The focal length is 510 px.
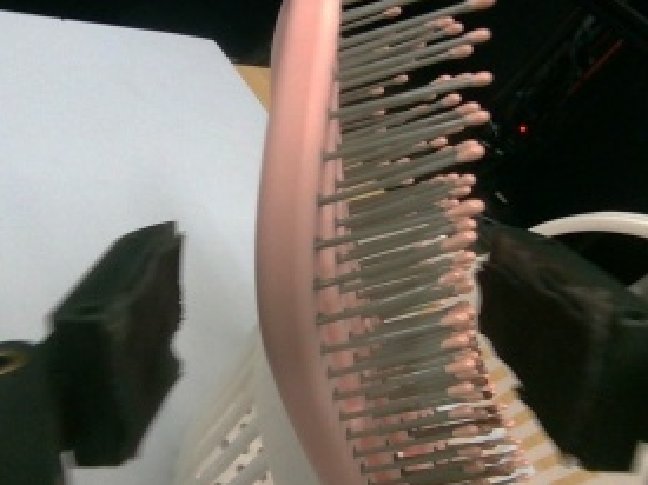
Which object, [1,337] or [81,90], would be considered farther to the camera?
[81,90]

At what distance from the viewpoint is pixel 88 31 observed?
1.078 feet

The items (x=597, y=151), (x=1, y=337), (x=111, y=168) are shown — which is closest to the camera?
(x=1, y=337)

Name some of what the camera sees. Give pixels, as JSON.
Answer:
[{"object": "pink plastic bristled hairbrush", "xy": [368, 257]}]

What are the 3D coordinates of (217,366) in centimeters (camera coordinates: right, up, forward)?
(-4.7, -5.4, 22.1)

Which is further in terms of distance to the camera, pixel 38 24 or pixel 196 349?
pixel 38 24

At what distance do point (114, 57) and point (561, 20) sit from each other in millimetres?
1661

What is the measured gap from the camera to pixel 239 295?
0.254 m

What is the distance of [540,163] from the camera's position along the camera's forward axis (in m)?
1.744

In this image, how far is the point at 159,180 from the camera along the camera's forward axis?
0.902 feet

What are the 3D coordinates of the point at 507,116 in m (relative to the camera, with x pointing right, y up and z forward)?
(0.641, 0.445, 1.852)

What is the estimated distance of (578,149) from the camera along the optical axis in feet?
5.376

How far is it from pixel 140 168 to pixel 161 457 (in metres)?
0.155

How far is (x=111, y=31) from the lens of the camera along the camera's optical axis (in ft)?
1.129

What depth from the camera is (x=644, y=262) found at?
4.727 feet

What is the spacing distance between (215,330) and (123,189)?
0.090 metres

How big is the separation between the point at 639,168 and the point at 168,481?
1583 mm

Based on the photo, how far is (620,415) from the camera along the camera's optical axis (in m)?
0.077
